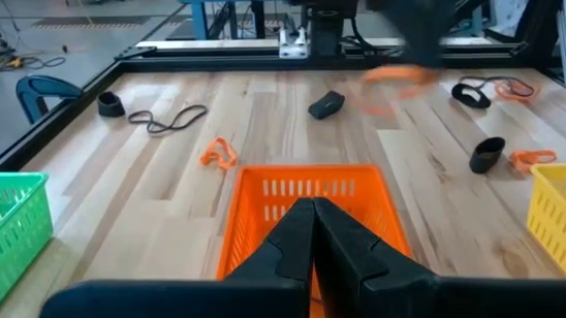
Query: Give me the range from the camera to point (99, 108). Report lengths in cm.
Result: 46.2 centimeters
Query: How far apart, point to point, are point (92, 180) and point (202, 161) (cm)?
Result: 11.5 centimeters
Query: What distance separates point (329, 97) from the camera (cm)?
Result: 45.6 centimeters
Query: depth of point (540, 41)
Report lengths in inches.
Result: 21.5 inches
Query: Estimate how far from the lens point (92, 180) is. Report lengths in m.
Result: 0.350 meters
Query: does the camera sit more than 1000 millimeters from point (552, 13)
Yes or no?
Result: no
